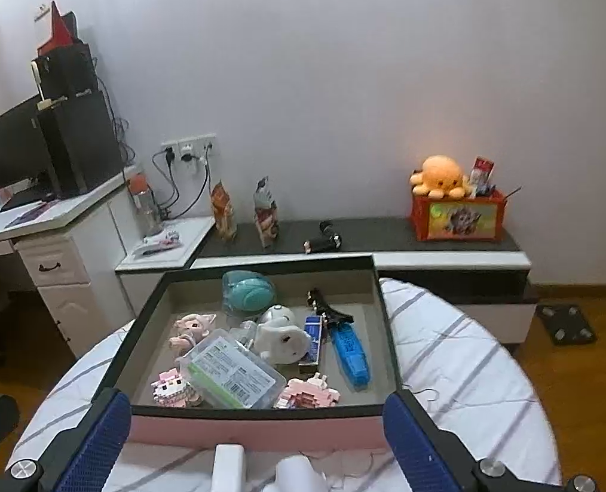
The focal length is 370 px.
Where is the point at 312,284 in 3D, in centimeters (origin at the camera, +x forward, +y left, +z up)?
(47.7, -1.2, -5.0)

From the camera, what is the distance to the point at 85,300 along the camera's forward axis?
115.5cm

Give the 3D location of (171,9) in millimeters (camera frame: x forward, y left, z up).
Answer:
(1151, 462, 939)

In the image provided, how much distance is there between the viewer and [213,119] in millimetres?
1354

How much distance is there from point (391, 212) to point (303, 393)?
1.226m

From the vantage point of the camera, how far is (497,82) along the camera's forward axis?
1157mm

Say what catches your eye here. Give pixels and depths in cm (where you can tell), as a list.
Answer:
- clear plastic case (232, 373)
- blue marker (352, 357): 35.7 cm
- doll (190, 333)
- pink-sided box (262, 434): 27.5 cm
- white charger (227, 479): 23.0 cm
- teal shell (248, 291): 44.4 cm

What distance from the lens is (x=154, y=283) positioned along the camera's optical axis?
125.8 cm

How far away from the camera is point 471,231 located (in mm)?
1217

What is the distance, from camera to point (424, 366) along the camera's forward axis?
357 millimetres

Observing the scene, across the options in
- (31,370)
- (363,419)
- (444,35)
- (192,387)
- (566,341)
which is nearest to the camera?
(363,419)

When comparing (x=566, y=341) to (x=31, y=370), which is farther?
(x=31, y=370)

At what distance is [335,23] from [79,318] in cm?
144.8

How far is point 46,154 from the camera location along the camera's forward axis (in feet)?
3.600

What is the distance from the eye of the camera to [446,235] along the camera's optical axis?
123.7 centimetres

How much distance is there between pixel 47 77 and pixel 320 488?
4.816ft

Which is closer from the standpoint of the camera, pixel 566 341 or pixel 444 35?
pixel 444 35

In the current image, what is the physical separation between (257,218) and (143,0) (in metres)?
1.017
